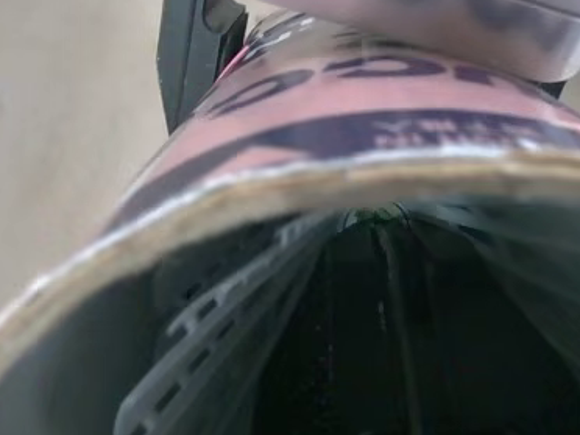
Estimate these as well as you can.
Report the depth value at the spot at pixel (3, 275). Give it in cm.
Answer:
15.9 cm.
Quick one: depth of the spot at pixel (113, 61) in cm?
Answer:
17.9 cm.
Length of the straight line joining the spot at pixel (94, 169) and the spot at pixel (3, 275) in cm?
Answer:
3.5 cm.
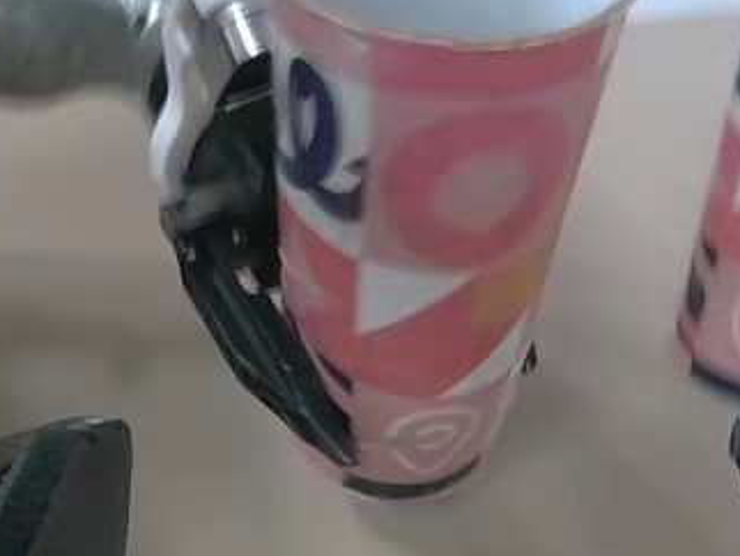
Report the depth value at the held tube located at (444, 196). Give it in cm.
Answer:
18.1 cm.
Quick one: depth of the spot at pixel (378, 490) in cm?
Answer:
25.2 cm.
Length of the straight line joining the spot at pixel (398, 306) and the held tube located at (444, 196) in cm?
Answer:
3.2 cm.
